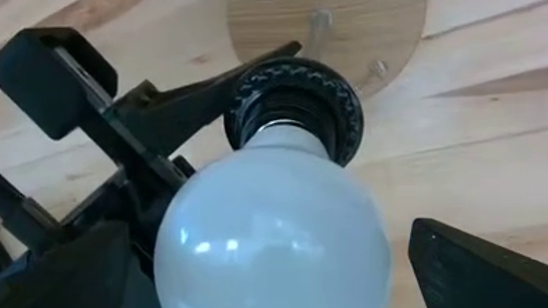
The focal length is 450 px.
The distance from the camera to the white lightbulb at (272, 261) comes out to ninety-four millimetres.
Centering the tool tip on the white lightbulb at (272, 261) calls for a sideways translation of four millimetres to the left.
